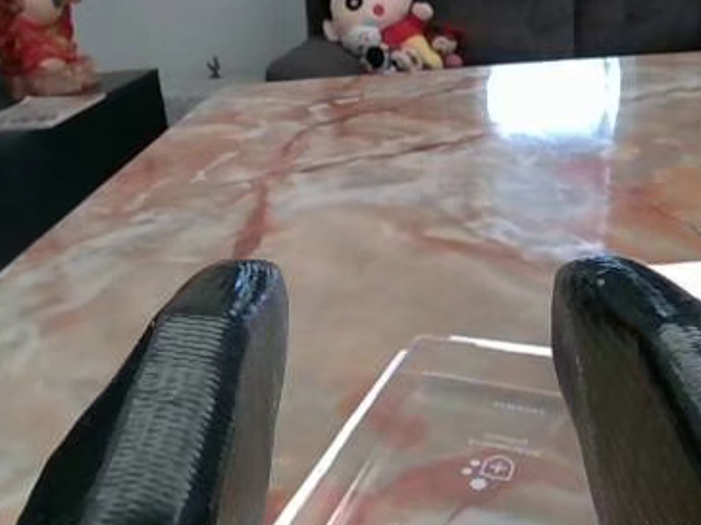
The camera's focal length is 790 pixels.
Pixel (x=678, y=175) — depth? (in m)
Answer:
0.504 m
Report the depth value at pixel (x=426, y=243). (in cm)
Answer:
44.2 cm
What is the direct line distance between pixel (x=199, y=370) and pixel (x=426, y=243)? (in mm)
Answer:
378 mm
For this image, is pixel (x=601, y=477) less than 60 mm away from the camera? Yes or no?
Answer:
No
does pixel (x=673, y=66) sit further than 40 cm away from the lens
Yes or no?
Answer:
Yes
